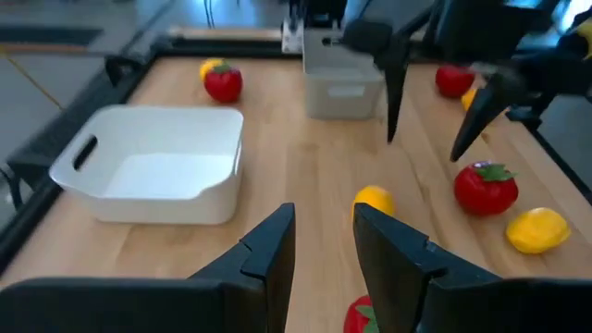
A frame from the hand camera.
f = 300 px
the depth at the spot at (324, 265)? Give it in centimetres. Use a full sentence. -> The range from the camera to the spot at (324, 265) is 33.8 centimetres.
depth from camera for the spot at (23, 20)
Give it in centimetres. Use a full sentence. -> The estimated depth of the spot at (23, 20) from the camera is 279.8 centimetres.
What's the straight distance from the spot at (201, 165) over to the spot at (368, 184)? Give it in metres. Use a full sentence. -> The spot at (368, 184) lies at a distance from the spot at (201, 165) of about 0.243 metres.
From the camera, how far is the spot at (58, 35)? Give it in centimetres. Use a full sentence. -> From the lens, the spot at (58, 35) is about 260.9 centimetres away.
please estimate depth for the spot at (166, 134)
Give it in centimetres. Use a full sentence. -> The camera sees the spot at (166, 134) at a depth of 42.5 centimetres.
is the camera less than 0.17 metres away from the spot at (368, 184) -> no
